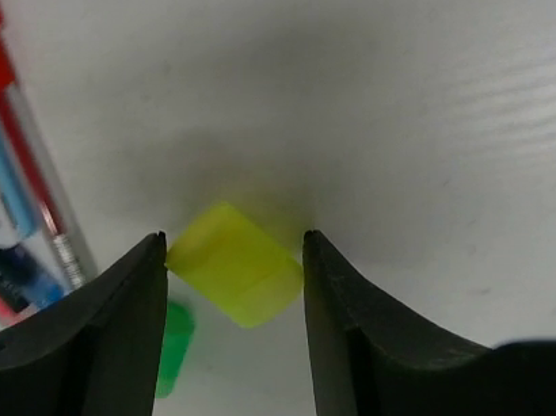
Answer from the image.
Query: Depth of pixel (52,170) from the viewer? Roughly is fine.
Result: about 6 inches
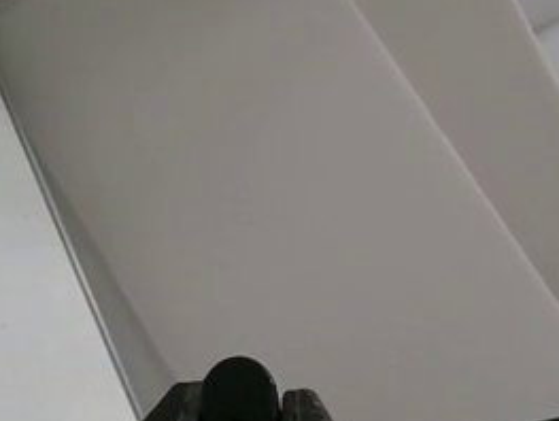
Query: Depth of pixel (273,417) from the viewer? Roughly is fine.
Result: about 5 inches
